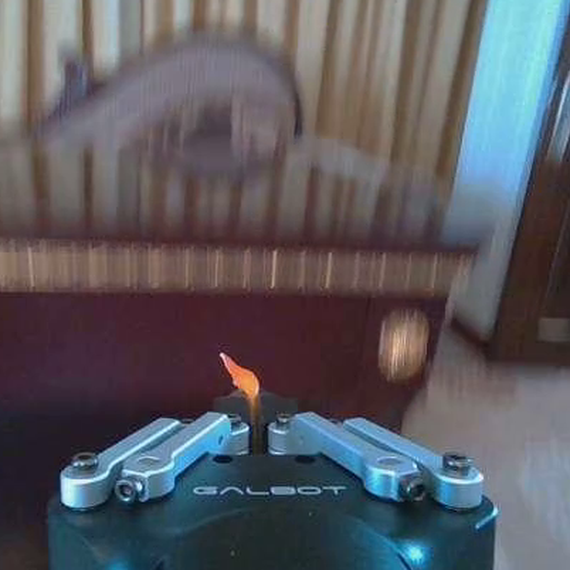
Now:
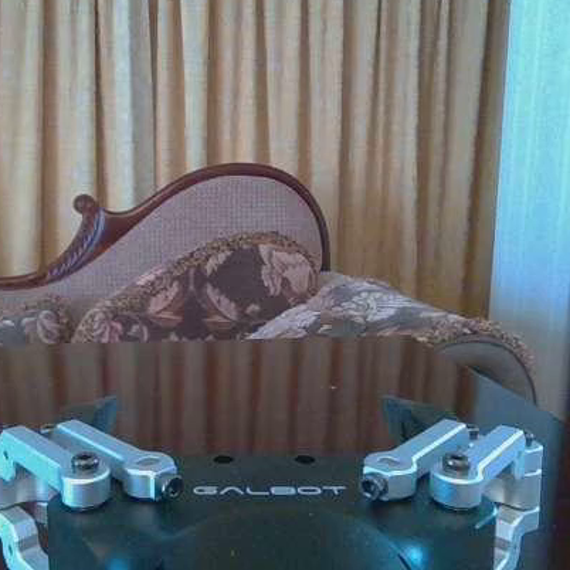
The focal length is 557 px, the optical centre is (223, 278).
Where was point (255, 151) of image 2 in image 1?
[243, 20]
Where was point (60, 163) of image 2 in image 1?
[46, 21]
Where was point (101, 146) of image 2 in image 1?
[87, 6]
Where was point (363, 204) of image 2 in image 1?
[345, 86]
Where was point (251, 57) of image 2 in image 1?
out of view
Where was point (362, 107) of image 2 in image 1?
out of view
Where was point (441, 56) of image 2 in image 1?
out of view
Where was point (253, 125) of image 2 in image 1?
out of view
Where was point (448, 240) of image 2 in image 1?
[425, 128]
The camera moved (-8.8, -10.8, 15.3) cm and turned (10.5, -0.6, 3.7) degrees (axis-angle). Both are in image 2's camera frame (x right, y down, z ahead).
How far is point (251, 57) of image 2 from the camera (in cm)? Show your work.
Match in image 1: out of view, so can't triangulate
Depth by eye: about 232.1 cm
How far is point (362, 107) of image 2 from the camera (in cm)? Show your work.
Match in image 1: out of view, so can't triangulate
Depth by eye: about 241.4 cm
